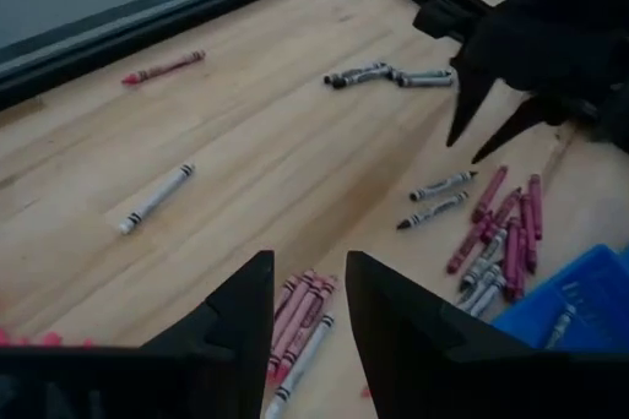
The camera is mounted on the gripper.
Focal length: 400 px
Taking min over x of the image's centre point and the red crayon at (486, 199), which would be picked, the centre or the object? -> the centre
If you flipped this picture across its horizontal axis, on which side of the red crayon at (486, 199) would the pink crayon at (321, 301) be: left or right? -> left
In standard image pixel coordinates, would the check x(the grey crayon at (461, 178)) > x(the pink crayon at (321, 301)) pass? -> yes
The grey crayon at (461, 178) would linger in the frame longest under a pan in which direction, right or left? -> right
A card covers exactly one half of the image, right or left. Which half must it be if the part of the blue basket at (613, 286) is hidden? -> right
